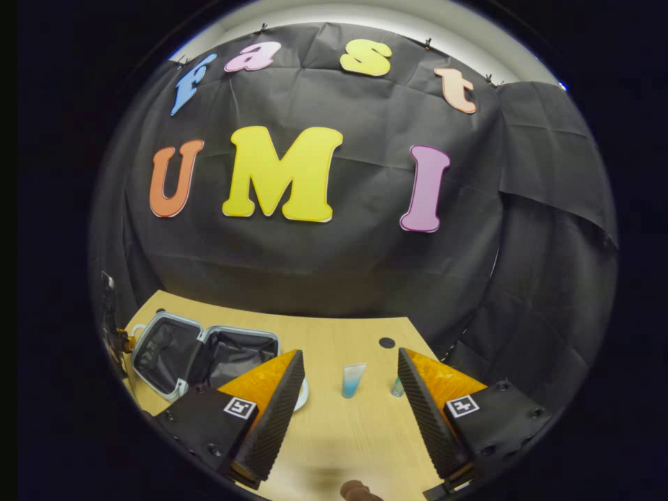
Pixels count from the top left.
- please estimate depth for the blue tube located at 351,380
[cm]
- Approximately 38.3 cm
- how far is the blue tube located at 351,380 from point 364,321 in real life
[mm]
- Approximately 384 mm
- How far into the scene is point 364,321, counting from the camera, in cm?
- Approximately 75.9 cm
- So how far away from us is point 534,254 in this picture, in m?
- Approximately 0.596 m
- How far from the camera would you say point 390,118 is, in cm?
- Approximately 58.4 cm
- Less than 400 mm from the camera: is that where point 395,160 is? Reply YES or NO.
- NO
